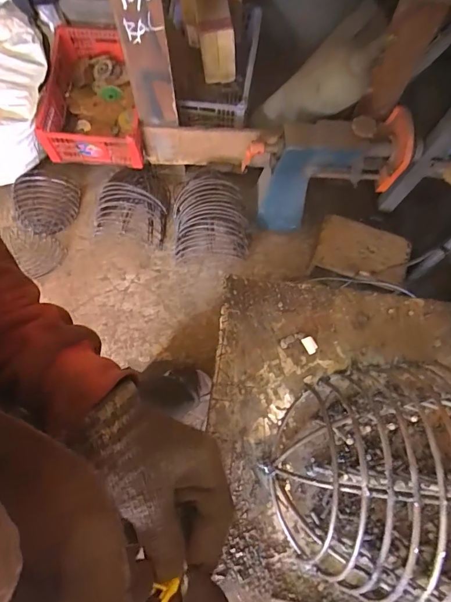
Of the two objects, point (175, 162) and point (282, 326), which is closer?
point (282, 326)

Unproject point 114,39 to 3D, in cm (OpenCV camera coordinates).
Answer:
(-36.2, -85.5, 125.5)

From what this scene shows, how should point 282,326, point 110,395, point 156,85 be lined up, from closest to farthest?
point 110,395, point 282,326, point 156,85

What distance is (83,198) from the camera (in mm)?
1462

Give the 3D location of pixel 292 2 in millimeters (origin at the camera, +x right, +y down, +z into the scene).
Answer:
(186, -825, 1061)

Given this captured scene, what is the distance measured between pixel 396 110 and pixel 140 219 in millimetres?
831

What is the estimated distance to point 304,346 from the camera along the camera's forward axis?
0.433 meters

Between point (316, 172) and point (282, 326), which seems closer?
point (282, 326)

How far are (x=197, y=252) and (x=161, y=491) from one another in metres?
1.070

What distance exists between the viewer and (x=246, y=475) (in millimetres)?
408

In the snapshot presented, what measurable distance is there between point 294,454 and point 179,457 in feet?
0.602

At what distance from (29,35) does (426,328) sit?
4.458 ft

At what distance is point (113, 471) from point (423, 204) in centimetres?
138.9

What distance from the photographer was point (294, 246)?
4.372 feet

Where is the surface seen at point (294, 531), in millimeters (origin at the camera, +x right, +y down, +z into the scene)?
(73, 241, 401)

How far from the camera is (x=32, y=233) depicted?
4.343ft

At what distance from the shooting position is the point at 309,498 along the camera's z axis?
407 millimetres

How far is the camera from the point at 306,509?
1.319 feet

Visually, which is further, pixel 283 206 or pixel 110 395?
pixel 283 206

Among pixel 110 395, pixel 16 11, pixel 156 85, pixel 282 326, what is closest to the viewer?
pixel 110 395

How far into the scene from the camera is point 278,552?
1.293 ft

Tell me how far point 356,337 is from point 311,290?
0.074 metres

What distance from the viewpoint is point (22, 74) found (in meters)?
1.153
